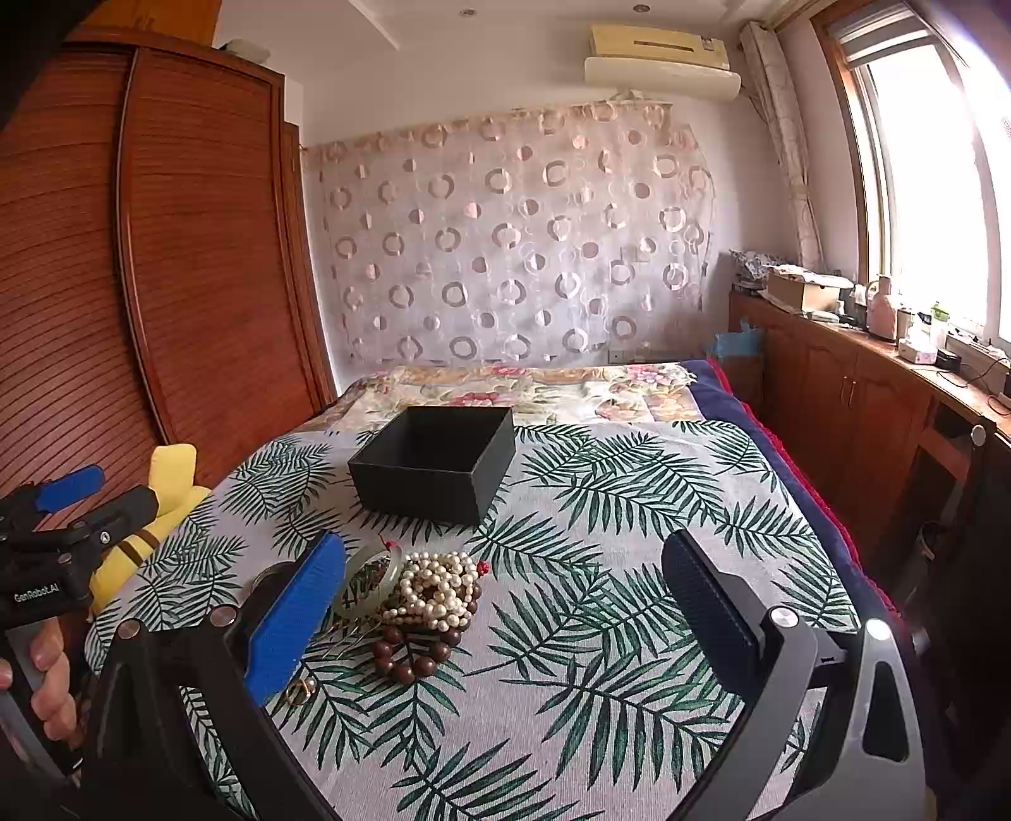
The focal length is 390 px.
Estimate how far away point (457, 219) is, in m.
1.96
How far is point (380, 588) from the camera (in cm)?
23.8
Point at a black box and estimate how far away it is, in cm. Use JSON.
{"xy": [409, 480], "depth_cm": 32.9}
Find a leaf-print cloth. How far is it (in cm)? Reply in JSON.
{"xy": [581, 700], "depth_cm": 18.1}
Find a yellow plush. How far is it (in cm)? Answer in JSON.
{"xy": [174, 463], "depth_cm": 54.0}
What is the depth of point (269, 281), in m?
1.13
